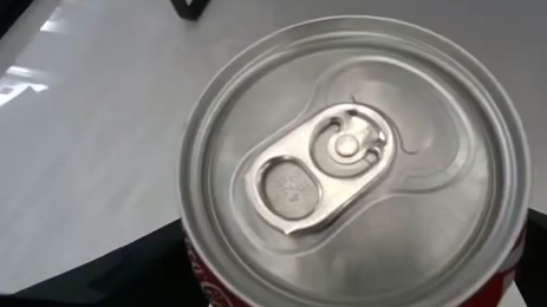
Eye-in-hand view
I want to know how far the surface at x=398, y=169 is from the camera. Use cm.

8 cm, roughly.

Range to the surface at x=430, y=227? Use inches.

I'd say 3 in.

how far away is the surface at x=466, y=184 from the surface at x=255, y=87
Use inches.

Looks like 2 in.

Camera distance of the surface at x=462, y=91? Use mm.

81 mm or so.

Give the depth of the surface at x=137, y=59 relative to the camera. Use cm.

Approximately 25 cm.

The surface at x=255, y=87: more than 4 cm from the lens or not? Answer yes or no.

Yes

